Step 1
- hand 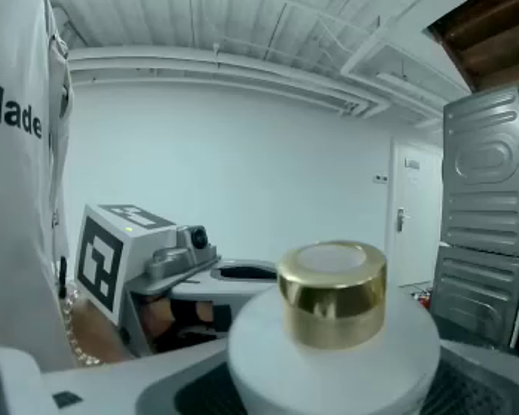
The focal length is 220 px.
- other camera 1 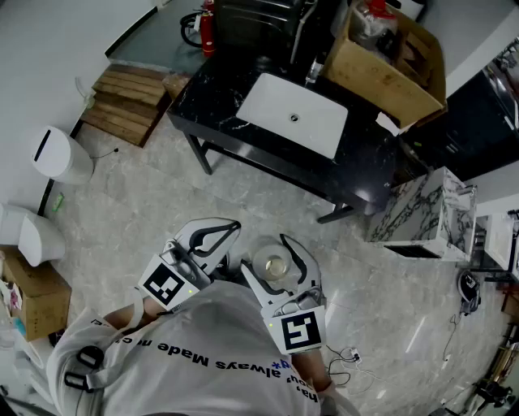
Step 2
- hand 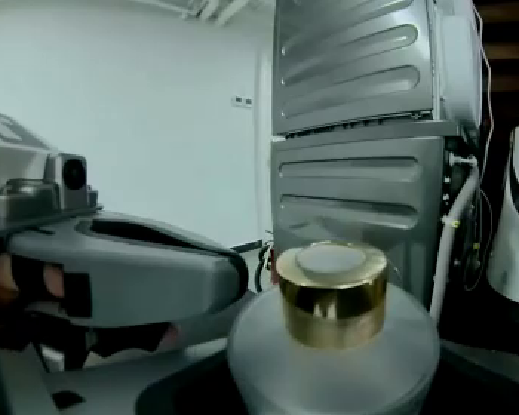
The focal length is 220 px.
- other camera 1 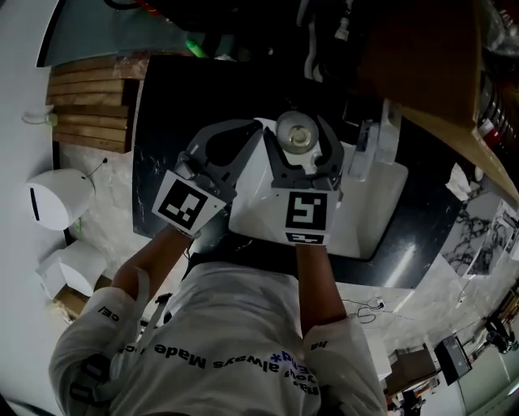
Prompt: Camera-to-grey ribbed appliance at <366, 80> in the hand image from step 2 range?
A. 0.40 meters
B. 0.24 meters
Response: A

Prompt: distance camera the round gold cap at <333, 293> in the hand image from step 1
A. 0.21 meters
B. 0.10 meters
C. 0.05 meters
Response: C

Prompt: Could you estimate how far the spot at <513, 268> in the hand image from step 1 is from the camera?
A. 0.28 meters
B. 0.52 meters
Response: B

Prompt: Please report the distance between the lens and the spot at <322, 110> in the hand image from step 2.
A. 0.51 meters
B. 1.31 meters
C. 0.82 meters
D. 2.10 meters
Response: A

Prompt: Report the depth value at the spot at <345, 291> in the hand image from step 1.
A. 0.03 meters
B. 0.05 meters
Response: B

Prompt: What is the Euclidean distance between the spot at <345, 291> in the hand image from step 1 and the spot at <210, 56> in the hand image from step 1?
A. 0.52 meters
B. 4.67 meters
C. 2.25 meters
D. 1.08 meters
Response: C

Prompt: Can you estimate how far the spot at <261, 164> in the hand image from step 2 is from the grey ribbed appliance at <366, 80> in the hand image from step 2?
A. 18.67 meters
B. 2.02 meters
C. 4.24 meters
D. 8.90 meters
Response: B

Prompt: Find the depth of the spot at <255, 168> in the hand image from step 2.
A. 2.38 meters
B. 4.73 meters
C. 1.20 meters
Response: A

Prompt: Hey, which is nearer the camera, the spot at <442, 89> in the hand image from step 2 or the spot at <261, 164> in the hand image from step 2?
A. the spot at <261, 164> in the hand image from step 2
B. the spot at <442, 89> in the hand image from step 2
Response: B

